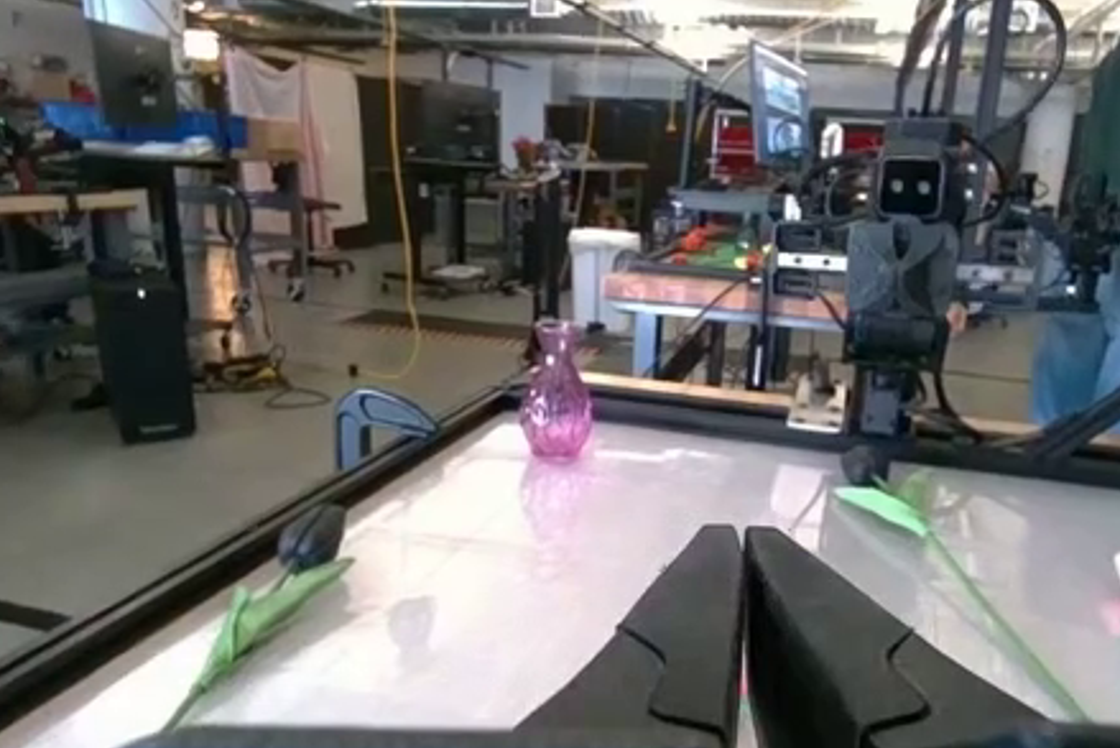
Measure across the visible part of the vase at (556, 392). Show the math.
True size ≈ 11.1 cm
Opposite edges: (556, 322), (556, 458)
Apparent size = 458 - 322 = 136 px
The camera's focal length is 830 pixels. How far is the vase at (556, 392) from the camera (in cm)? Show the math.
Distance = focal length * true size / apparent size = 830 * 11.1 / 136 = 67.7 cm
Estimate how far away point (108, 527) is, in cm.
238.3
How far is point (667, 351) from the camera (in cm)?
200.9
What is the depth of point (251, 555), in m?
0.492
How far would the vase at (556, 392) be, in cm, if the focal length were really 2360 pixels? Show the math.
Distance = focal length * true size / apparent size = 2360 * 11.1 / 136 = 192.6 cm
